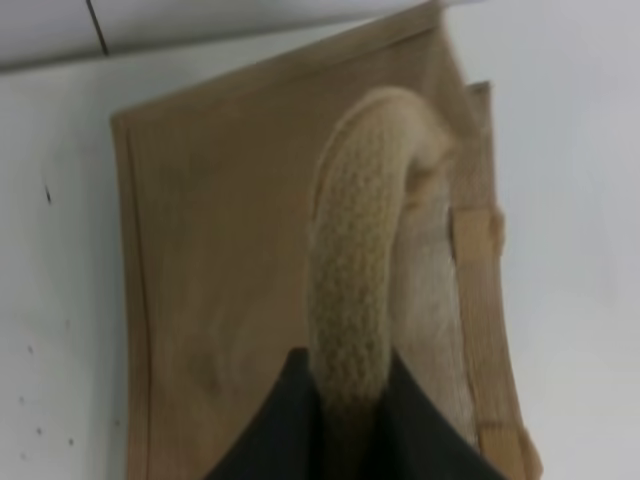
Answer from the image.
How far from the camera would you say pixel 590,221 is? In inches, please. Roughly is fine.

20 inches

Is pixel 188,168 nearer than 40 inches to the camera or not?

yes

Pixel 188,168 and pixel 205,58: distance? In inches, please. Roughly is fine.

5 inches

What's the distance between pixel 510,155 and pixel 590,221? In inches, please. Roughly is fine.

3 inches

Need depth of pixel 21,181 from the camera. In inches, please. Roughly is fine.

19 inches

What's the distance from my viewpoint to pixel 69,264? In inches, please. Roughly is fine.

18 inches

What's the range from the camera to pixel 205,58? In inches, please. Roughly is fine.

20 inches

